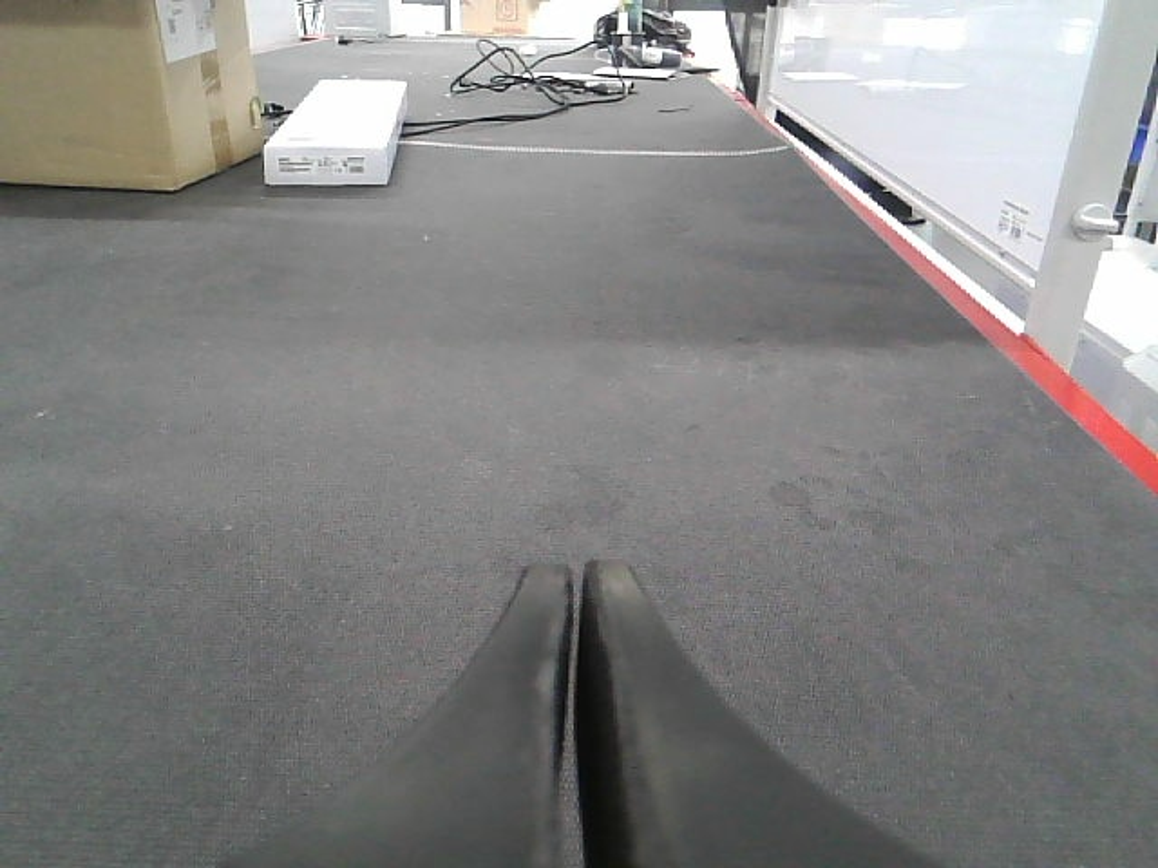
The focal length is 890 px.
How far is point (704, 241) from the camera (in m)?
0.890
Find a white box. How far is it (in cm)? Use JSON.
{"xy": [371, 109], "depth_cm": 124.4}
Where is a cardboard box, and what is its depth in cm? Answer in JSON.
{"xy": [131, 94], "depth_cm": 94.5}
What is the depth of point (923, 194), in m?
0.936
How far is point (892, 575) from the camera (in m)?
0.402
